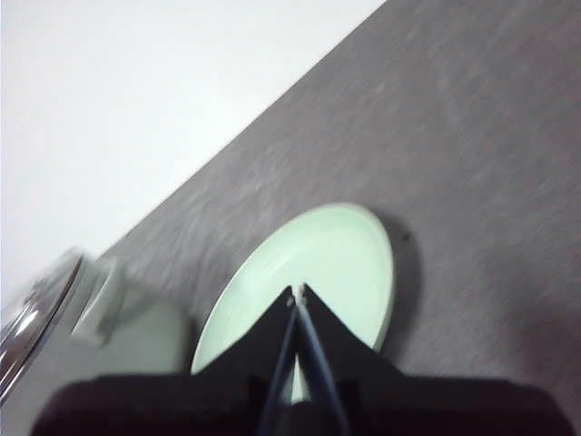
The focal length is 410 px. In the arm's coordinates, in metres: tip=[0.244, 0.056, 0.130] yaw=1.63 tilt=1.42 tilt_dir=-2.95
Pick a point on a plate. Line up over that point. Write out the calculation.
Plate: pixel (339, 263)
Where the gripper would land: below the picture
Offset right in the picture ~ -0.049 m
Offset up in the picture ~ 0.156 m
Picture right, in the arm's axes = (cos(yaw), sin(yaw)) = (cos(1.63), sin(1.63)) = (-0.059, 0.998)
Picture up, in the arm's axes = (-sin(yaw), cos(yaw)) = (-0.998, -0.059)
Move = offset right * picture right + offset up * picture up = -0.049 * (-0.059, 0.998) + 0.156 * (-0.998, -0.059) = (-0.153, -0.058) m
Goal = tip + move = (0.244, 0.056) + (-0.153, -0.058) = (0.091, -0.002) m
Length of the move = sqrt((-0.153)**2 + (-0.058)**2) = 0.164 m
Lined up to begin with (within 0.02 m)? 0.164 >= 0.02, so no
